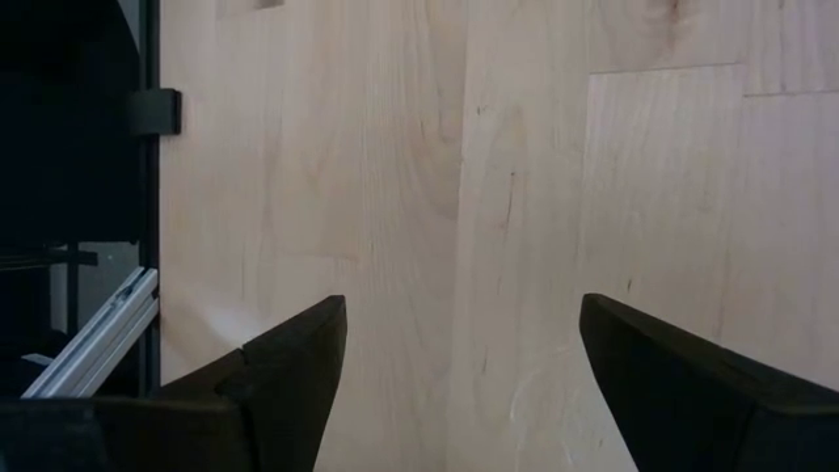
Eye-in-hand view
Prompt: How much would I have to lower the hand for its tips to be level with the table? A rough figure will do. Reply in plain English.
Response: The drop is 64 millimetres.

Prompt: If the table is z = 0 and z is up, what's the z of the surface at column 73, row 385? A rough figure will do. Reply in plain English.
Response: Its height is 43 millimetres.

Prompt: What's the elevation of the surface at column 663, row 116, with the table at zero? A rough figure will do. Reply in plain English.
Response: It's 0 millimetres up.

